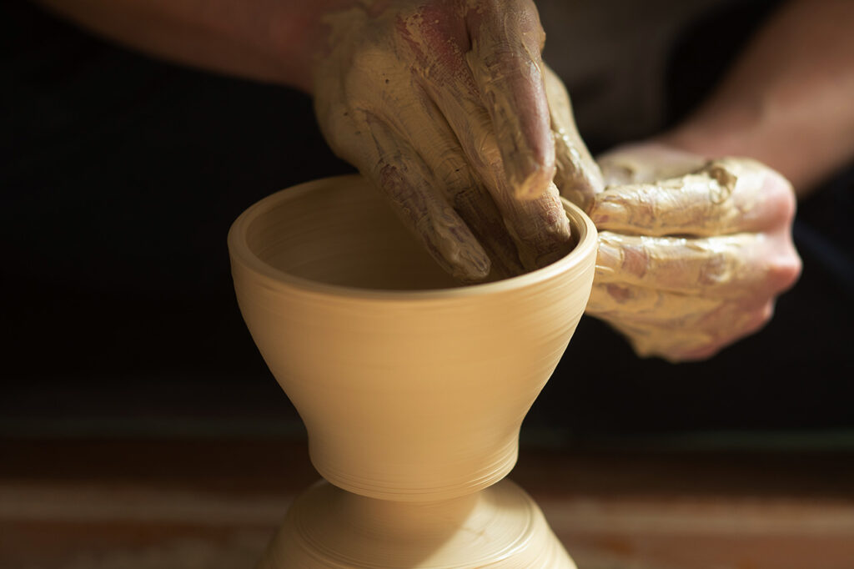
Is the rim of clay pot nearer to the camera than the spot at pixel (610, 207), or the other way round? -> rim of clay pot
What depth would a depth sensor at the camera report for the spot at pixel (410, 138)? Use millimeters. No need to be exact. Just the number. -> 539
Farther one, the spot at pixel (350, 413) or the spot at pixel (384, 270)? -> spot at pixel (384, 270)
